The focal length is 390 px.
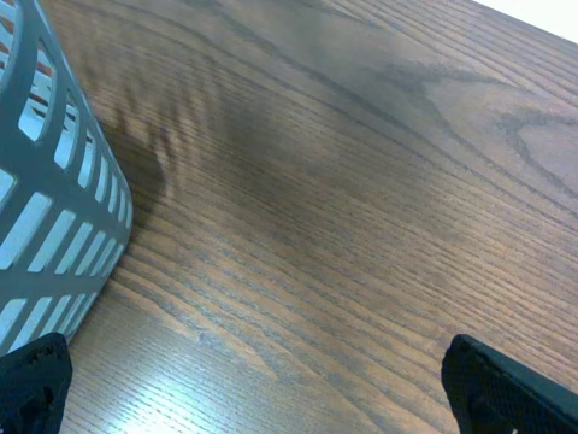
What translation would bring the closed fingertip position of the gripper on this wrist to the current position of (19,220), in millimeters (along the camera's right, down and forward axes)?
(-68, -33, 10)

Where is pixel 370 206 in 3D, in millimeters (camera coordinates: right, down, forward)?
(60, -8, 300)

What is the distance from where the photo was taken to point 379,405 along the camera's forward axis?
0.270 meters

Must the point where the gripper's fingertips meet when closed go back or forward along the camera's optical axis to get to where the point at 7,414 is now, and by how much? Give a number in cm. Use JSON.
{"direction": "back", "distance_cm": 2.3}

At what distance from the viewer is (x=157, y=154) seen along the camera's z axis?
0.952 feet

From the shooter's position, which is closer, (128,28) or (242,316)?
(242,316)

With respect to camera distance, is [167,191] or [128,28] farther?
[128,28]

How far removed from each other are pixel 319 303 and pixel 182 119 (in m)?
0.173

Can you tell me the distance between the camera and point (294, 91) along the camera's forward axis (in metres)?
0.315

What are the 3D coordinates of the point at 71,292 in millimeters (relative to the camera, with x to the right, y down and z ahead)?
(-103, 36, 177)

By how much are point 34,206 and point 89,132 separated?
42 mm

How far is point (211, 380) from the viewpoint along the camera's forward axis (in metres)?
0.260

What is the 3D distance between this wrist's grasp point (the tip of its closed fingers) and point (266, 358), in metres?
0.184

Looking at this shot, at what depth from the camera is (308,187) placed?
0.298 metres

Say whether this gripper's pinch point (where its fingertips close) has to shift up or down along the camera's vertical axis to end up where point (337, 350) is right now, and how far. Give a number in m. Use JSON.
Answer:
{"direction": "down", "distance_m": 0.058}

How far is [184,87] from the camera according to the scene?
0.305m

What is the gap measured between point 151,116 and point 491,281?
285 millimetres

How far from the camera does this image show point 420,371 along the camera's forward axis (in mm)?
278

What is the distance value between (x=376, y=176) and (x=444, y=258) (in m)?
0.079

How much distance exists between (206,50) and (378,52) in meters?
0.142

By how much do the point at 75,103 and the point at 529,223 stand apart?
31.8 cm

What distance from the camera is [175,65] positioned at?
0.308 meters

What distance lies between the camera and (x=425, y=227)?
30.2cm

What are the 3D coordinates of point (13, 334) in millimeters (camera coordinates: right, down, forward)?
(-101, 43, 134)

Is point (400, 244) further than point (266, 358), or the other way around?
point (400, 244)

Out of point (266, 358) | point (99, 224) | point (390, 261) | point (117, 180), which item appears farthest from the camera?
point (390, 261)

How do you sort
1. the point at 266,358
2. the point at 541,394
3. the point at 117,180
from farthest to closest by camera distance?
the point at 266,358 > the point at 117,180 > the point at 541,394
